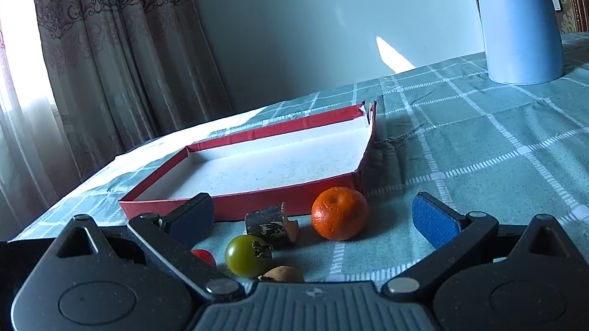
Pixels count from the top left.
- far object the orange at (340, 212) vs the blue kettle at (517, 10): blue kettle
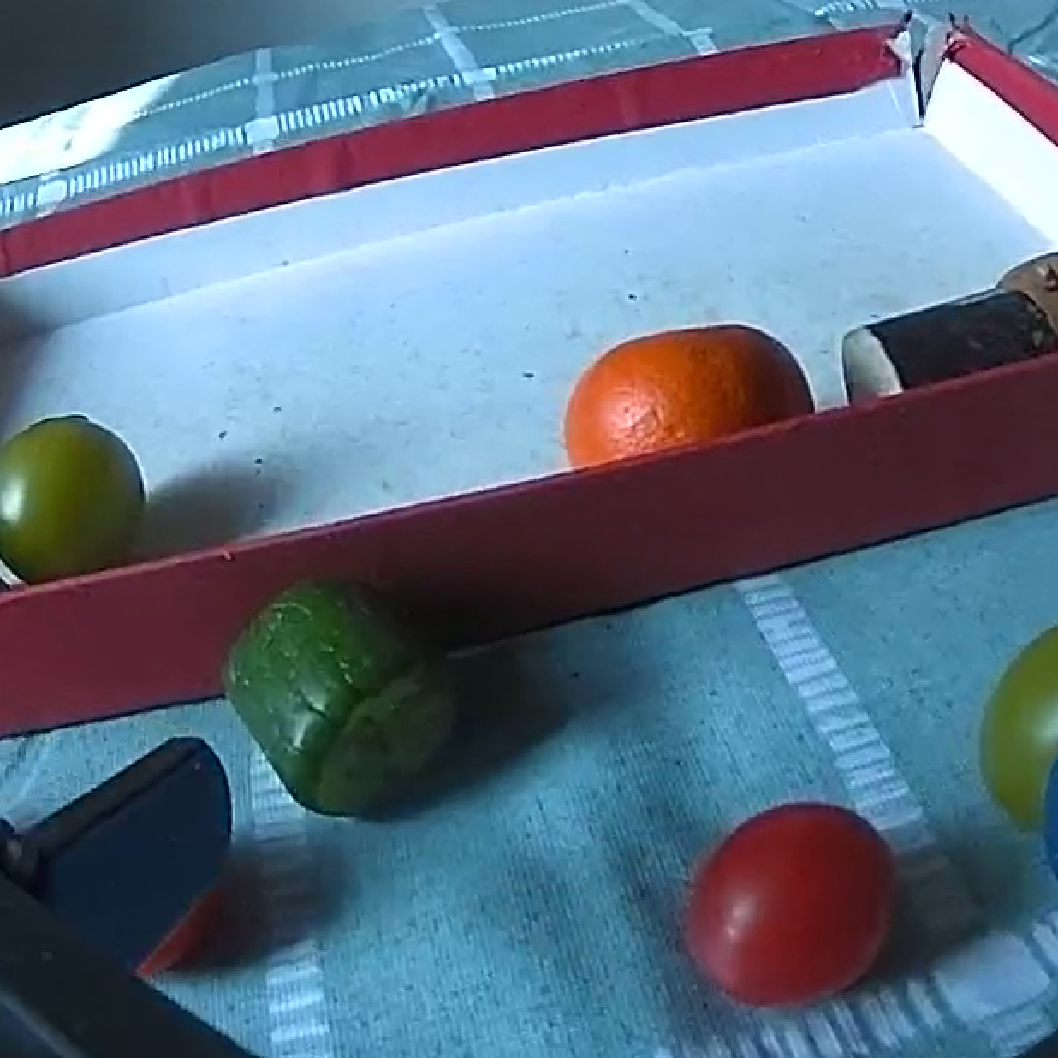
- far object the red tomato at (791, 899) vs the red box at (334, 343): red box
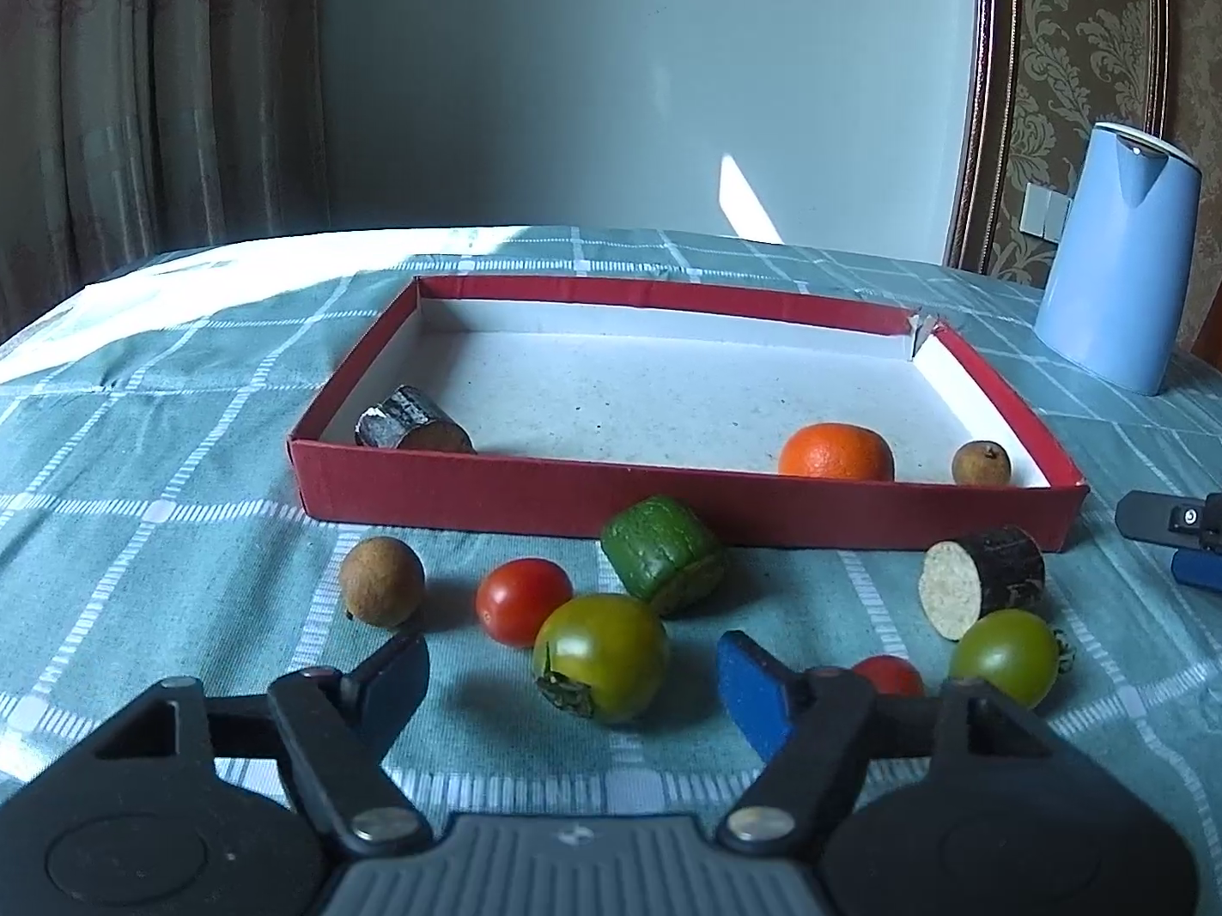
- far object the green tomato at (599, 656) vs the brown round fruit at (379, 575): brown round fruit
